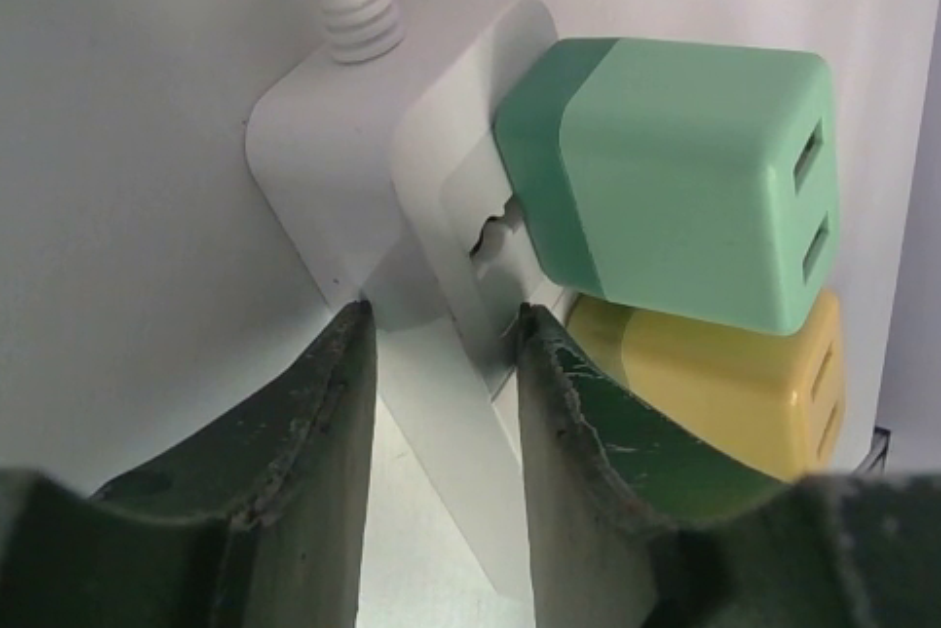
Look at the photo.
1. Camera distance of the green adapter? (Unit: centimeters) Reply in plain English.
The camera sees the green adapter at a depth of 11.3cm.
2. How far apart are the short white power strip near (378, 170) and the green adapter near (665, 139) in real space, point to point? (Unit: centimeters) Reply in plain English.
The real-world distance between the short white power strip near (378, 170) and the green adapter near (665, 139) is approximately 4.0cm.
3. From this photo, how wide is the green adapter? (Unit: centimeters) Reply in plain English.
In reality, the green adapter is 5.0cm wide.
